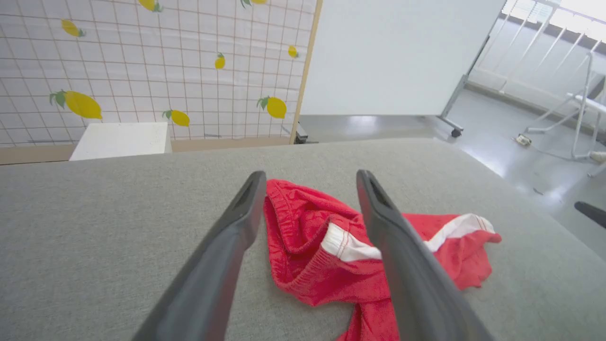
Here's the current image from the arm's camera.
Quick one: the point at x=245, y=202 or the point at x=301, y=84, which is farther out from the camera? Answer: point at x=301, y=84
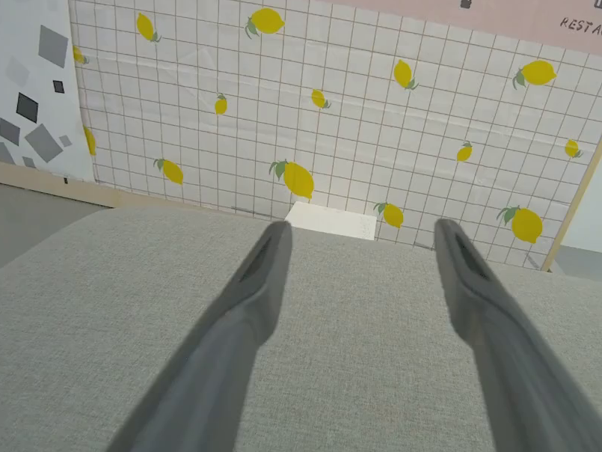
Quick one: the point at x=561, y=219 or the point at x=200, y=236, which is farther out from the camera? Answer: point at x=561, y=219
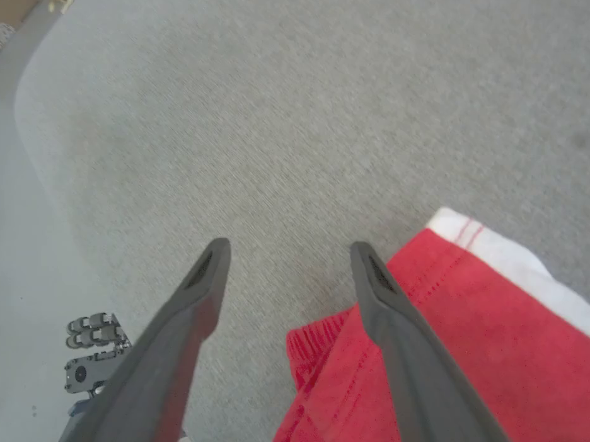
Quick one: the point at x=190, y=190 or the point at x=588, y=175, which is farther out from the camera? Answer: point at x=190, y=190
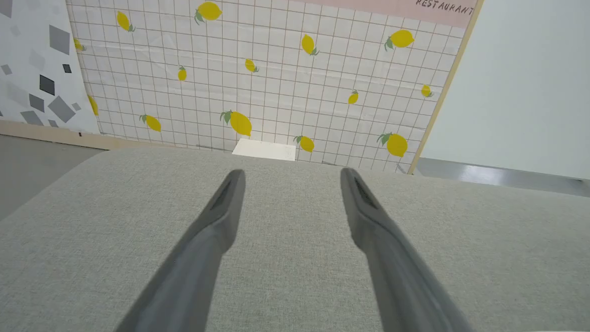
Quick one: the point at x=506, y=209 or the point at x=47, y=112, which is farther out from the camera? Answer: point at x=47, y=112
